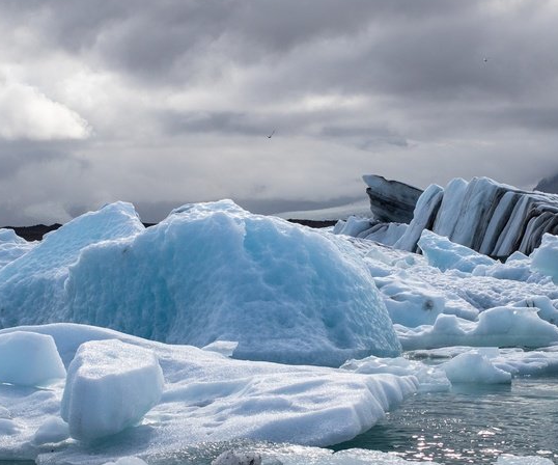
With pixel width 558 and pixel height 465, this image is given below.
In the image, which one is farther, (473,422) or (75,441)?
(473,422)

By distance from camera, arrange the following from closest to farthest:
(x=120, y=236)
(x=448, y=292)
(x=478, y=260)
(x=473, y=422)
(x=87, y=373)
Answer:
1. (x=87, y=373)
2. (x=473, y=422)
3. (x=120, y=236)
4. (x=448, y=292)
5. (x=478, y=260)

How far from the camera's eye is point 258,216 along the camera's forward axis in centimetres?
1181

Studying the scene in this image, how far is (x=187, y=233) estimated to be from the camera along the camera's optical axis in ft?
37.8

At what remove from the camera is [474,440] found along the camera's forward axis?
21.4 feet

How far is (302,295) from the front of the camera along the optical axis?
36.4ft

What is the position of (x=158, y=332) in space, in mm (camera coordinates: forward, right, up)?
(11256, -1249, -1035)

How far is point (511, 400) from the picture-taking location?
334 inches

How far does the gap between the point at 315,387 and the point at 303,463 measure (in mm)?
1829

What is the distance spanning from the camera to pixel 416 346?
1402cm

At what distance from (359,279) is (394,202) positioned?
20565 millimetres

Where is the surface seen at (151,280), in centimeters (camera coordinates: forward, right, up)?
(1150, -134, -51)

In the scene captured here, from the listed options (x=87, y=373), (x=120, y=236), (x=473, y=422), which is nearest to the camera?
(x=87, y=373)

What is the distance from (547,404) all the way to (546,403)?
2.5 inches

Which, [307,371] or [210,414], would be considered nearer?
[210,414]

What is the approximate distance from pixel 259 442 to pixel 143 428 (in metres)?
0.83

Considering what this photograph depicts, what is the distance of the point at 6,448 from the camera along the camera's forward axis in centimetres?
592

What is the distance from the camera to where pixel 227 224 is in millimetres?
11483

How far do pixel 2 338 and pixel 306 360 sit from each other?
3.56 meters

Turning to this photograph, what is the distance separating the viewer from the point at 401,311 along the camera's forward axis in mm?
16244

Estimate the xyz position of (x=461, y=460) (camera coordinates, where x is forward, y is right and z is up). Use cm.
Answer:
(584, 98, -123)

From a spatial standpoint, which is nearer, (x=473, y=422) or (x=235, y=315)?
(x=473, y=422)

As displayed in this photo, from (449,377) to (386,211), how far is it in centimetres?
2253
